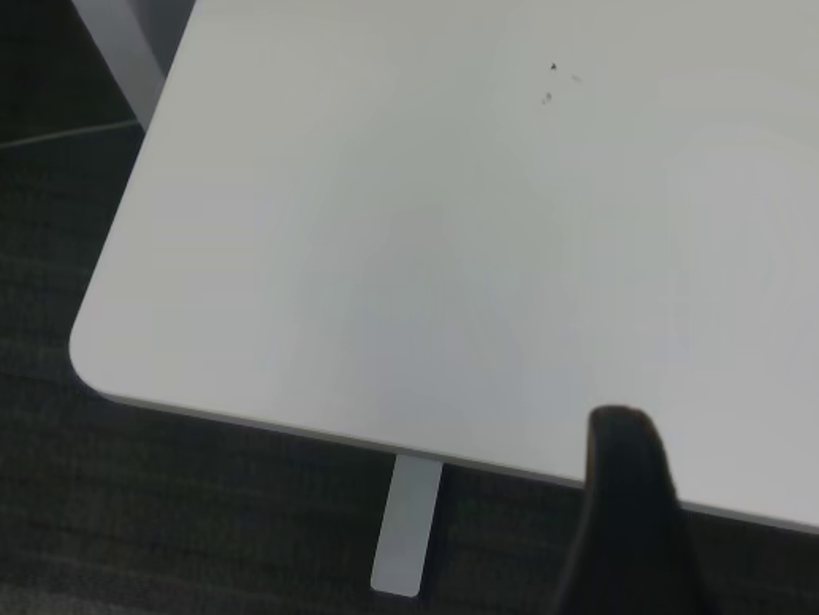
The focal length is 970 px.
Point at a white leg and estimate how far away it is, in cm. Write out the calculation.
Pixel: (406, 523)
Edges: (382, 522), (429, 530)
Span in the image = sqrt((429 - 382)**2 + (530 - 522)**2) = 48 px
Actual span ~ 6.8 cm
Distance = focal length * actual span / span in the image = 970 * 6.8 / 48 = 137.4 cm
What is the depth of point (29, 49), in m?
1.777
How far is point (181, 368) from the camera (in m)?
0.494
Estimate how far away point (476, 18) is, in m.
0.580
